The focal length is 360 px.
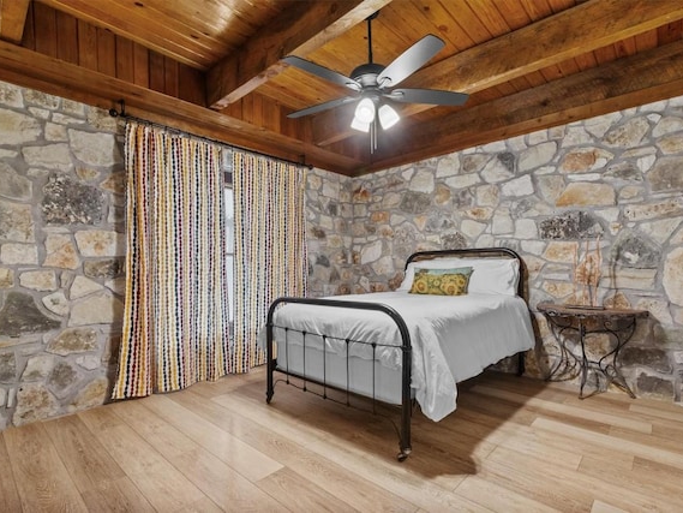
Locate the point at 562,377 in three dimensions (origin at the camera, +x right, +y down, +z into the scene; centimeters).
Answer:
(184, 101, 292)

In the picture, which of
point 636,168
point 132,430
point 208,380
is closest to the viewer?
point 132,430

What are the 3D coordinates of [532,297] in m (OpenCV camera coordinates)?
(1.69, 0.36, 3.10)

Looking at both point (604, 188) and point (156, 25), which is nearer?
point (156, 25)

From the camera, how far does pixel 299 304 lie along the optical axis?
249 centimetres

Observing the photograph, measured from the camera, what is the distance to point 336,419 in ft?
7.57

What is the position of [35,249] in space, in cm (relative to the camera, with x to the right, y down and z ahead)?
(-196, -5, 238)

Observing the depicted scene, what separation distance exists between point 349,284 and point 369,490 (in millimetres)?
3007

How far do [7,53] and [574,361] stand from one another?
4.40 meters

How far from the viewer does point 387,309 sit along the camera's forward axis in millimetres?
1832

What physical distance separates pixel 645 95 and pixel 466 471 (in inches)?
113

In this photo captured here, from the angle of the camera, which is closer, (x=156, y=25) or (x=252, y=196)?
(x=156, y=25)

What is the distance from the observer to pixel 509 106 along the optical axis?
313cm

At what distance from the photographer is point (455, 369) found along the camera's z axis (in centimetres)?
190

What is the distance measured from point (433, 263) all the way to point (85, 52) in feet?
10.2

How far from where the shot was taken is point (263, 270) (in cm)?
357

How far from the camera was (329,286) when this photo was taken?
14.0 ft

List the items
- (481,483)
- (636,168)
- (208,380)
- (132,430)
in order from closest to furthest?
(481,483) < (132,430) < (636,168) < (208,380)

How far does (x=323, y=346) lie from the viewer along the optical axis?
2271 millimetres

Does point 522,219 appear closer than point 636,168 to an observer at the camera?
No

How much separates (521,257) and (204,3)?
301 cm

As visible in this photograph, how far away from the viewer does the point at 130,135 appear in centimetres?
272

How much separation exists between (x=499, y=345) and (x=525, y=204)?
1411 millimetres
